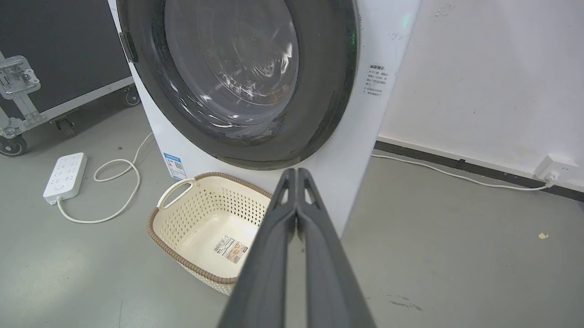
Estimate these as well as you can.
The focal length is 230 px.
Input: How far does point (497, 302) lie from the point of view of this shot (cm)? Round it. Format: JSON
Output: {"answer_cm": 53}
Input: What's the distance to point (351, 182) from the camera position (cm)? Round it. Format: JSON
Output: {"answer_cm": 49}
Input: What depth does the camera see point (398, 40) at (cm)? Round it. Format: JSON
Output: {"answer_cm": 31}
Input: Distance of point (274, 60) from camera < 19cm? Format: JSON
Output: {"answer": false}
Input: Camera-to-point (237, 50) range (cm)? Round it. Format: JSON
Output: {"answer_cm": 45}
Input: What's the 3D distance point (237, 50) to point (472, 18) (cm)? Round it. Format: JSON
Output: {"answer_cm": 72}
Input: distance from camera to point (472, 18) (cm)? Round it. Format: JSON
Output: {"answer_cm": 65}
